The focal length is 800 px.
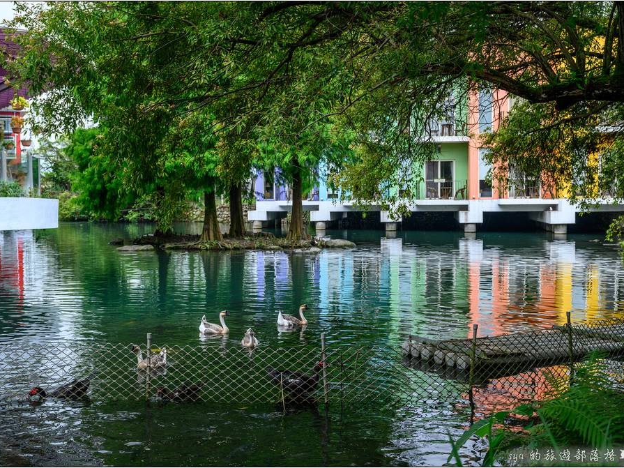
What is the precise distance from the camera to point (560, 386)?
8.25 m

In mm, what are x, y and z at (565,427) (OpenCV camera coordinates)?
(2182, 1665, 6909)

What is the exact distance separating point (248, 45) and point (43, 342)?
7.58 meters

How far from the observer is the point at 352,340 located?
15898 millimetres

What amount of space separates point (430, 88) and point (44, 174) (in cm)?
6742

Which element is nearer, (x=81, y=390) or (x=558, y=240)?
(x=81, y=390)

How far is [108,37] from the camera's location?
11306 millimetres

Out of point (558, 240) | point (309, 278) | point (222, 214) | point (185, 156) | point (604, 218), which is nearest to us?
point (309, 278)

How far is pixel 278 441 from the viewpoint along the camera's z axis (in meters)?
9.62

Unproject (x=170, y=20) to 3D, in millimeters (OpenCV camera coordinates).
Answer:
(-2013, -3034, 11399)

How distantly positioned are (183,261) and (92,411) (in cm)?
2256

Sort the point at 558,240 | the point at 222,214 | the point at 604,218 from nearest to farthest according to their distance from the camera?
the point at 558,240, the point at 604,218, the point at 222,214

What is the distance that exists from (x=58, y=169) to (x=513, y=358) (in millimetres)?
67385

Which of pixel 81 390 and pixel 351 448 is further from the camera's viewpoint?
pixel 81 390

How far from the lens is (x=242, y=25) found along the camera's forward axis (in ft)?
34.3

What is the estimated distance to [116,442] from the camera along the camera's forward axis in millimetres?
9587

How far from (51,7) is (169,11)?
1810 millimetres

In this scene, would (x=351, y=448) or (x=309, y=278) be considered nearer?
(x=351, y=448)

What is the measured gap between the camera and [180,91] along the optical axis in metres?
11.6

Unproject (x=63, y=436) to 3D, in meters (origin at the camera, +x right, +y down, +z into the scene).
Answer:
(-3.03, 2.48, 9.80)

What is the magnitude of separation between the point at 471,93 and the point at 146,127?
7.46m

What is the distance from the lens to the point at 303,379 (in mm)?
11344

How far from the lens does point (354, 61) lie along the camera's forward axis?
12.2 metres
